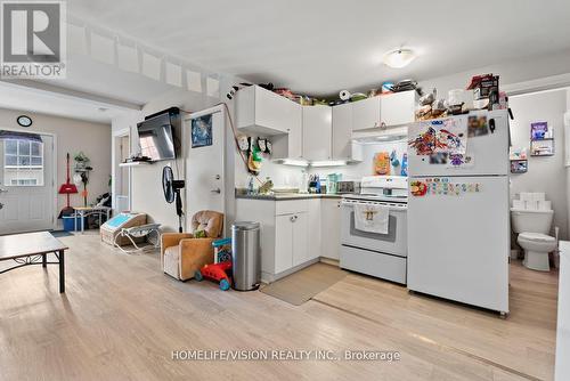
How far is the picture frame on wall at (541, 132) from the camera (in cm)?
356.8
